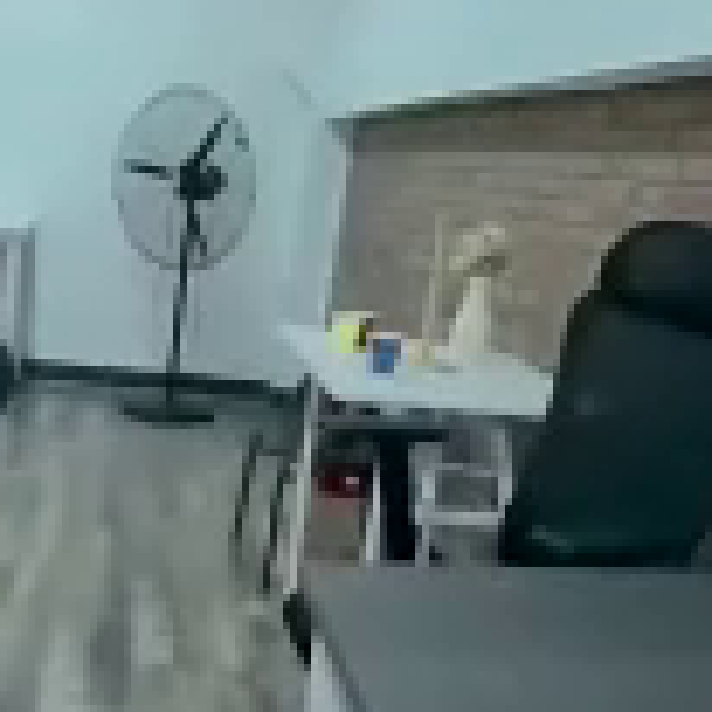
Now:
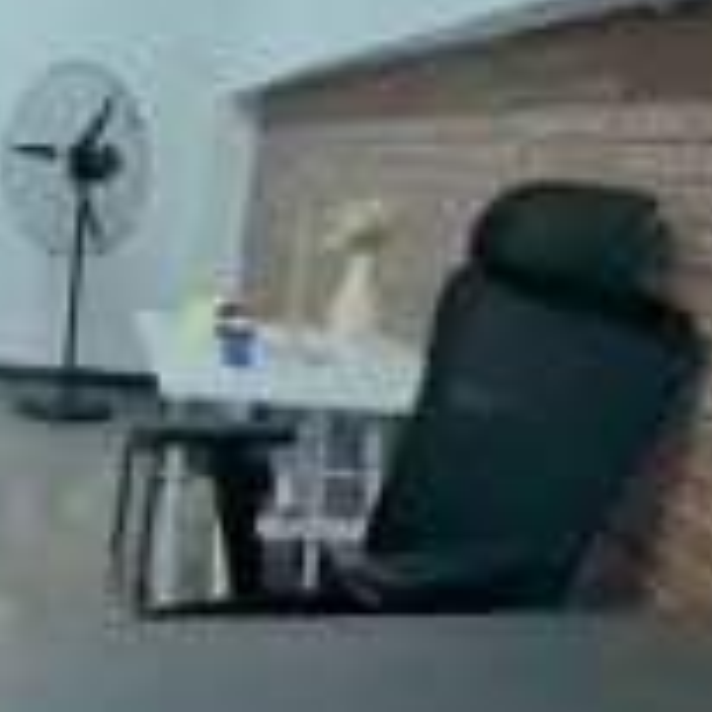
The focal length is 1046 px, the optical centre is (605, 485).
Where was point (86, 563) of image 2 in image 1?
[209, 550]
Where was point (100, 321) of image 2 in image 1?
[208, 328]
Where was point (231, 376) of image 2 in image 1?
[382, 384]
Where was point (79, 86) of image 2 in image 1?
[187, 110]
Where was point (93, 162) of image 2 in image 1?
[200, 181]
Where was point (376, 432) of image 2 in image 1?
[504, 434]
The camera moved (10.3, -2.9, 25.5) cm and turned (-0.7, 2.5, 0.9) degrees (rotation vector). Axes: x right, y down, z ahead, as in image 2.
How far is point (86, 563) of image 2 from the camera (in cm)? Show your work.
Same point in image 1: (209, 550)
Lens distortion: too large to triangulate
Depth by eye: about 257.1 cm
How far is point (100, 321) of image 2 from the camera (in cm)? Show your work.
Same point in image 1: (208, 328)
Lens distortion: too large to triangulate
Depth by eye: about 392.9 cm
